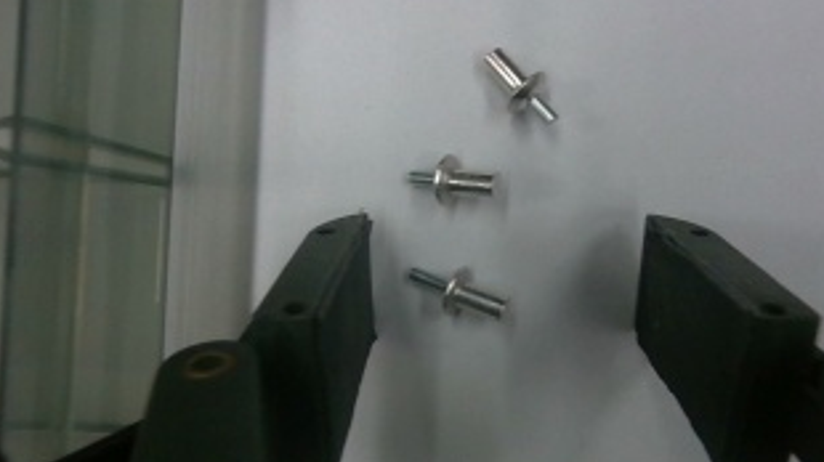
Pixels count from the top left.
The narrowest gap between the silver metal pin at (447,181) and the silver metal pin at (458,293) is 1.3 centimetres.
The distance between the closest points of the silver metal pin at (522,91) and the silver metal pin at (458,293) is 3.0 centimetres.
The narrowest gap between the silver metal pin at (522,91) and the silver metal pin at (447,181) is 1.3 centimetres.
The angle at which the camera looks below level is 86 degrees.
